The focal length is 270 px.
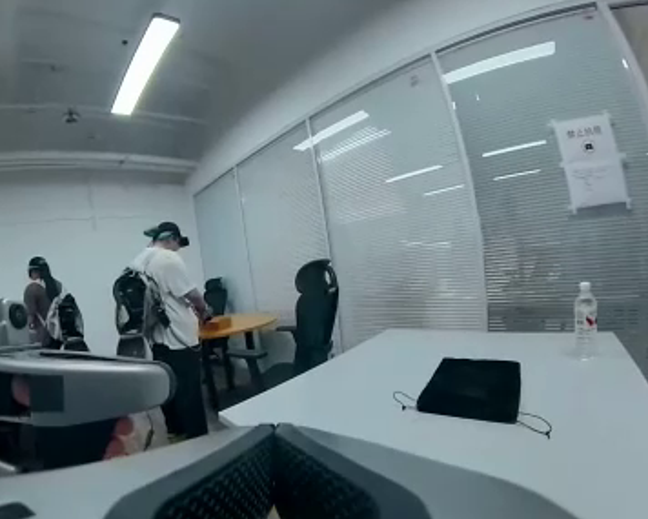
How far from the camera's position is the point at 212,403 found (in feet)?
6.63

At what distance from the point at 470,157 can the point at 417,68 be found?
709 mm

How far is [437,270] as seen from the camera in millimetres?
1703

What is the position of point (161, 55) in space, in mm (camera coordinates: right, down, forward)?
(-1127, -1563, 1601)

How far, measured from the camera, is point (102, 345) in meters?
2.45

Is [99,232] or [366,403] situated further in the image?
[99,232]

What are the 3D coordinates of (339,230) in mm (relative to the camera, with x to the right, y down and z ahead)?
(120, -225, 2141)

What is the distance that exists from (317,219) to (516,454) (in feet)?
6.67

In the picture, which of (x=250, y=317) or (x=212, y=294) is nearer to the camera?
(x=250, y=317)

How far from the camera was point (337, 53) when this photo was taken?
1.99 meters

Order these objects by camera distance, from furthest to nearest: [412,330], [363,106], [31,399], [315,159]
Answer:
1. [315,159]
2. [363,106]
3. [412,330]
4. [31,399]

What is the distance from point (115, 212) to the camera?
9.261 feet

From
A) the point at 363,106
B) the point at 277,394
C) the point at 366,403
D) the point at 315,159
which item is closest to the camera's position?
the point at 366,403

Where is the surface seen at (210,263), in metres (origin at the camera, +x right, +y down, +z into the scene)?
(-1.482, 0.027, 3.397)

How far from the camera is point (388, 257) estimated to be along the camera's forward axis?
190.7cm

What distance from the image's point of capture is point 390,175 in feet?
6.10

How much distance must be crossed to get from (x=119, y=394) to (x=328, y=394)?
0.70 meters

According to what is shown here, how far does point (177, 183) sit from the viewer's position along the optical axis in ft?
11.40

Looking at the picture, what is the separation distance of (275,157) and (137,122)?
79.31 inches

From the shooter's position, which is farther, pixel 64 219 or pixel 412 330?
pixel 64 219

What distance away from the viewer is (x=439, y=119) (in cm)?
162.4

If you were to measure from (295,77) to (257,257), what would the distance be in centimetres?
175.3

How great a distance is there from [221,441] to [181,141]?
4.25 m
